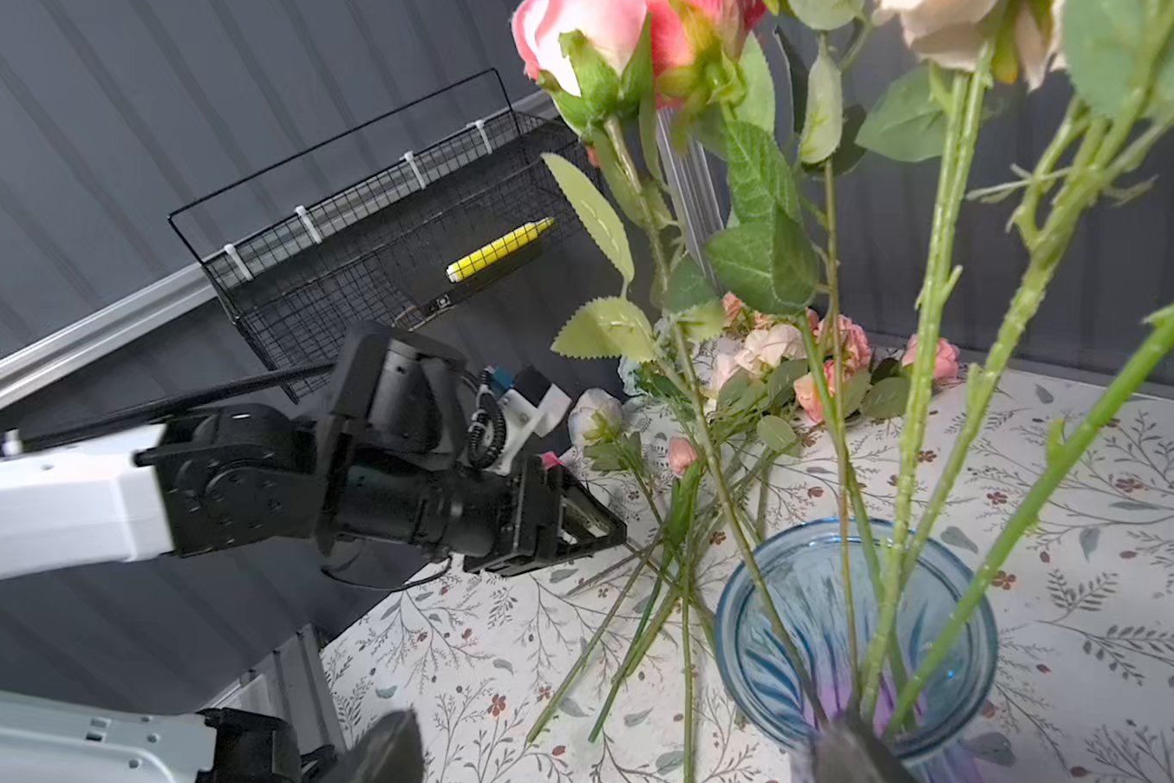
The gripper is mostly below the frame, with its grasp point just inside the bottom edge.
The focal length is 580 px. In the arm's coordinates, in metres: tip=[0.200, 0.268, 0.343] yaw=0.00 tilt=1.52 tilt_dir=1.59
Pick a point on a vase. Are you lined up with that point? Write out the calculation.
Vase: at (981, 625)
Going straight down, the gripper lands: below the image
Offset right in the image ≈ 0.097 m
Offset up in the image ≈ 0.084 m
Image right, in the arm's axes = (cos(yaw), sin(yaw)) = (cos(0.00), sin(0.00)) = (1.000, 0.000)
Image up, in the arm's axes = (-sin(yaw), cos(yaw)) = (0.000, 1.000)
Move = offset right · image right + offset up · image up = 0.097 · (1.000, 0.000) + 0.084 · (0.000, 1.000) = (0.097, 0.084) m
New position = tip + move = (0.200, 0.268) + (0.097, 0.084) = (0.297, 0.352) m
Length of the move = √(0.097² + 0.084²) = 0.128 m
Lined up (within 0.02 m)? 0.128 ≥ 0.02, so no
